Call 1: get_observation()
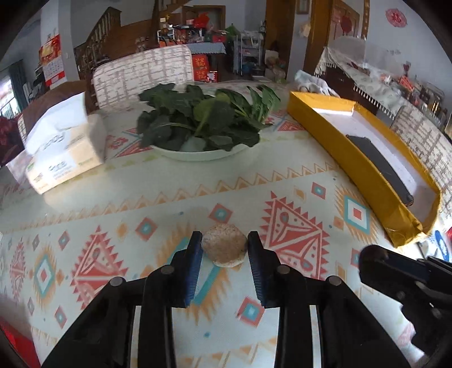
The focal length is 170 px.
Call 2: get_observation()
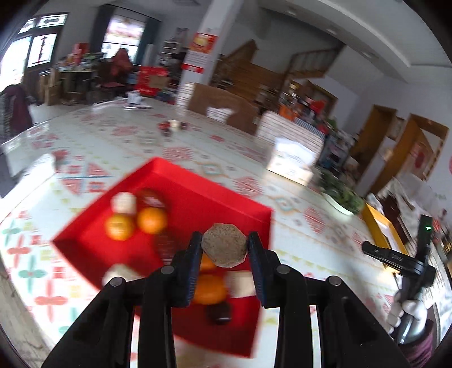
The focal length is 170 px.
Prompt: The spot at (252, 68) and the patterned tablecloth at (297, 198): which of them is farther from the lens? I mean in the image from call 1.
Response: Probably the spot at (252, 68).

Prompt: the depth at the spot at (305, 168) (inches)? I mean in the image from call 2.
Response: It's about 19.1 inches away.

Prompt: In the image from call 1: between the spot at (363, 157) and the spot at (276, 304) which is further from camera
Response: The spot at (363, 157) is further away.

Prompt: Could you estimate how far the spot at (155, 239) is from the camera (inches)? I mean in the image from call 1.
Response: Depth: 5.5 inches.

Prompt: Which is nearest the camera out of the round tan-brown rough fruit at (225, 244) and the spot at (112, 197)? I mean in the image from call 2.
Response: The round tan-brown rough fruit at (225, 244), by the look of it.

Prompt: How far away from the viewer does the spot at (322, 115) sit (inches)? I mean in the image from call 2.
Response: About 104.7 inches.

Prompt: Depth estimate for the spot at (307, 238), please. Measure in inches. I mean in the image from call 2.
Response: About 12.5 inches.

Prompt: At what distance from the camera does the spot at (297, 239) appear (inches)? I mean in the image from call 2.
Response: Its depth is about 12.1 inches.

